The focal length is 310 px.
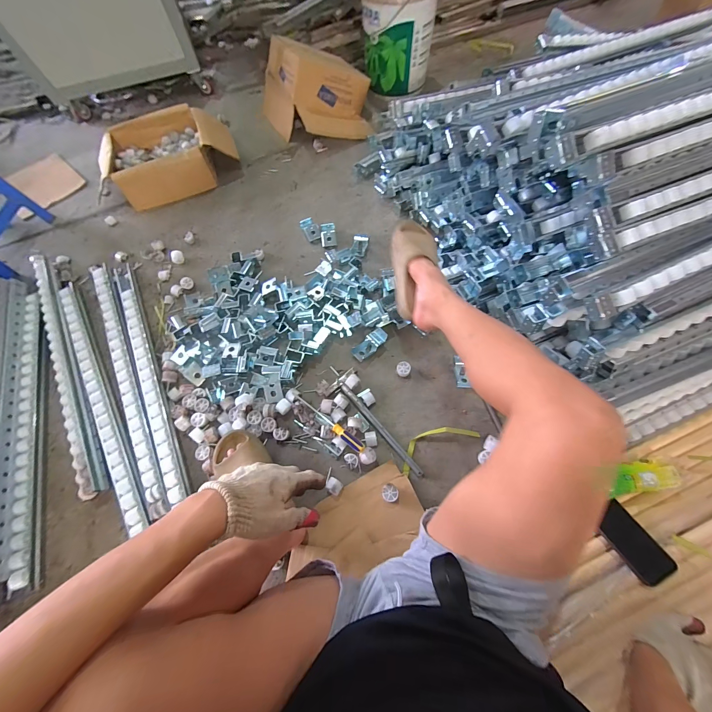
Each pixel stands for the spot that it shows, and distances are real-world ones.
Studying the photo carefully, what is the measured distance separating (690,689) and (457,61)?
2141 millimetres

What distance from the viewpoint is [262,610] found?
363mm

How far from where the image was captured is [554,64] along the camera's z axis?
0.942m

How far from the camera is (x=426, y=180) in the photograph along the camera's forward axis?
973mm

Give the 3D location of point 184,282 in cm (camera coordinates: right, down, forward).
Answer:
(-53.0, -22.9, 94.7)

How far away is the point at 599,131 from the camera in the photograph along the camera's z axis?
1.691 feet

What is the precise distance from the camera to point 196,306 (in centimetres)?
90.9

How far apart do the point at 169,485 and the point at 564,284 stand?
3.043ft

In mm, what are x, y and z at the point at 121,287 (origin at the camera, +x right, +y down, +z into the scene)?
(-725, -213, 945)

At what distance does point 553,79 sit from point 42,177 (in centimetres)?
183.8

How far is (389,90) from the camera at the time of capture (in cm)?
134.6

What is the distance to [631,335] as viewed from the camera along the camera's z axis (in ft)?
1.920

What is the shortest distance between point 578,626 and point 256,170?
158.6 centimetres

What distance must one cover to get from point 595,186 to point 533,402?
46.5 cm

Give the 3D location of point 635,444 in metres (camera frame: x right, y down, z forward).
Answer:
(0.618, 0.196, 0.677)

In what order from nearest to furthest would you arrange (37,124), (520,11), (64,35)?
(64,35) → (37,124) → (520,11)

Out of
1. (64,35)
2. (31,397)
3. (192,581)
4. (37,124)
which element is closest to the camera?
(192,581)

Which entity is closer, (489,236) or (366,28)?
(489,236)

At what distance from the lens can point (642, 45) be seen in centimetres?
100.0

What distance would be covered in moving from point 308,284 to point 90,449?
2.294 feet

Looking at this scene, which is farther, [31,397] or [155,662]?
[31,397]

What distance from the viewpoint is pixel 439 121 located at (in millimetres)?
917

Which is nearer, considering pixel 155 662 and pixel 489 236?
pixel 155 662
